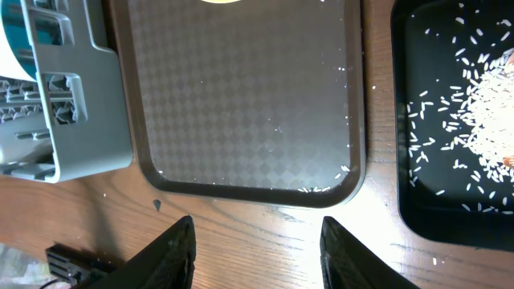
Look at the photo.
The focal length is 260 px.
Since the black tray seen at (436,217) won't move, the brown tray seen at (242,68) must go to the right in the image to meet it.
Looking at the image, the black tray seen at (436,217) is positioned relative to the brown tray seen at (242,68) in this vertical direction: down.
